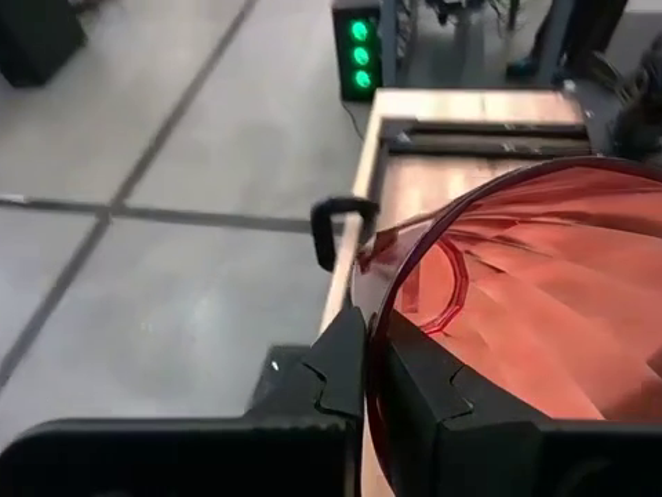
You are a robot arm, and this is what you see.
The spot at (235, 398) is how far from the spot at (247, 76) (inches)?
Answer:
About 73.2 inches apart.
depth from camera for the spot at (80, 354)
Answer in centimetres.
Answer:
Maybe 150.8 centimetres.
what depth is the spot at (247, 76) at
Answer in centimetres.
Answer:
Around 253.0 centimetres.
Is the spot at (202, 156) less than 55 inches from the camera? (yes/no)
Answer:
No
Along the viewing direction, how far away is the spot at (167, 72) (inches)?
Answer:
Maybe 105.2 inches.
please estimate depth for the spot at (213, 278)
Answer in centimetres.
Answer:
The spot at (213, 278) sits about 164.2 centimetres away.
